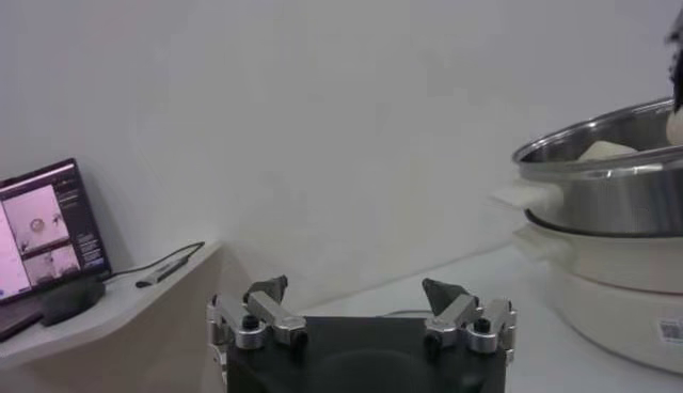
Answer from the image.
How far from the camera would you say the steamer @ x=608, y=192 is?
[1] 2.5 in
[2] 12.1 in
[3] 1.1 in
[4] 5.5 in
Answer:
2
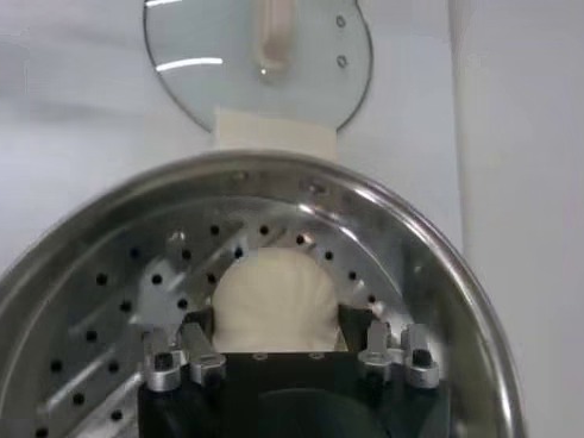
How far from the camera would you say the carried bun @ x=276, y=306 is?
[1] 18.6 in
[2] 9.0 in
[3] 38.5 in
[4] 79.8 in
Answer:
2
